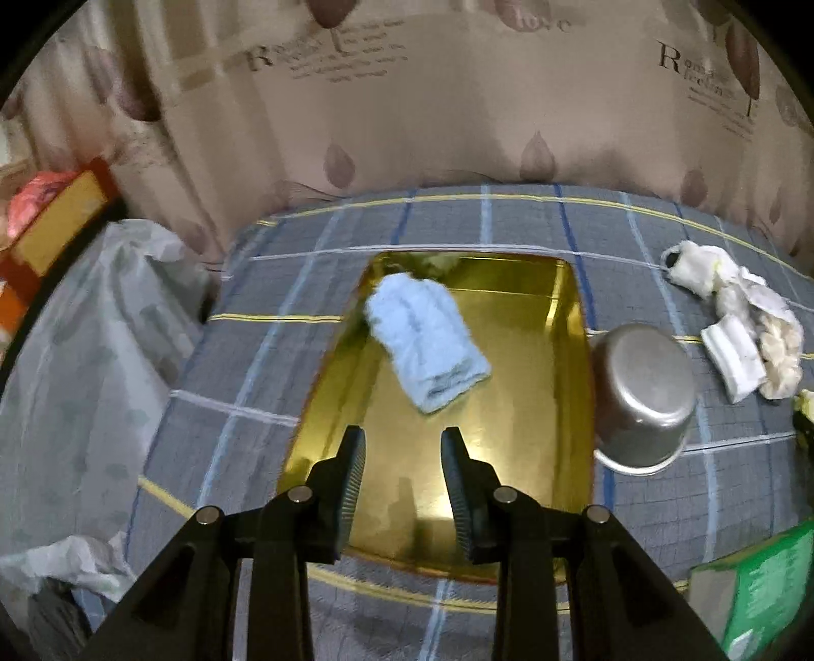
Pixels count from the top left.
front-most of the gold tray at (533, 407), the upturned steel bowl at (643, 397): upturned steel bowl
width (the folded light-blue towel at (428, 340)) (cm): 6.3
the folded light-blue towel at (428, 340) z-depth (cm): 22.2
